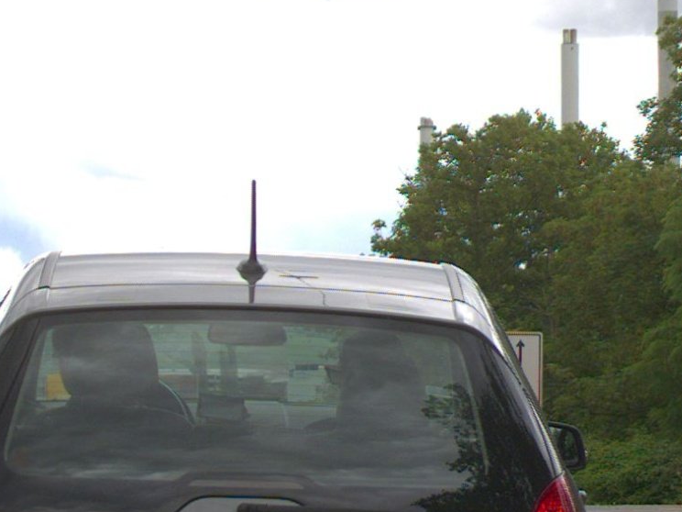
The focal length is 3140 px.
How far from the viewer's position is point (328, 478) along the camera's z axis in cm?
693

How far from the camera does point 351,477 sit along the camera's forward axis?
6928mm

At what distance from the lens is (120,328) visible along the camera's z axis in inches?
263

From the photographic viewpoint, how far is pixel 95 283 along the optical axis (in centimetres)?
694

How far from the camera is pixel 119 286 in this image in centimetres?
680

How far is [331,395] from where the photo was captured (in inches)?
262

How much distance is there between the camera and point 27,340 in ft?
22.0

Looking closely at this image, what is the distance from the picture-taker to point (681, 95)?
222ft

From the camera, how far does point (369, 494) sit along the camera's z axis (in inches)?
261
